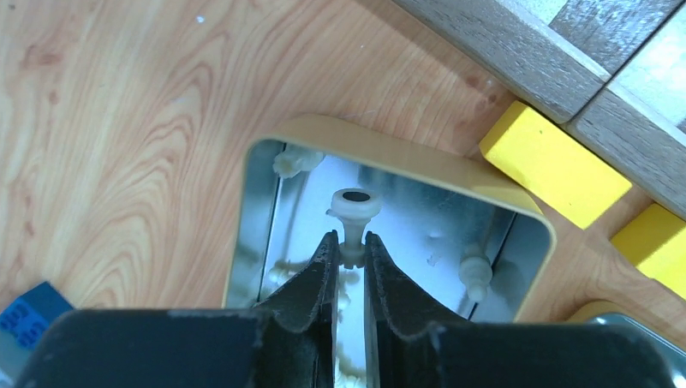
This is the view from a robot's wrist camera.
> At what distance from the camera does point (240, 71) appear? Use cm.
Estimated at 17.9 cm.
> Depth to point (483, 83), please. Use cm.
It's roughly 15.6 cm from the lens.
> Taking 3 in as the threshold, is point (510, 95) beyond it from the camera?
Yes
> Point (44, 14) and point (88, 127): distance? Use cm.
~5.7 cm
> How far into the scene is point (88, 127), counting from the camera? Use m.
The camera is 0.210 m from point (88, 127).
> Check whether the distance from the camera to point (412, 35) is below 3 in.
No
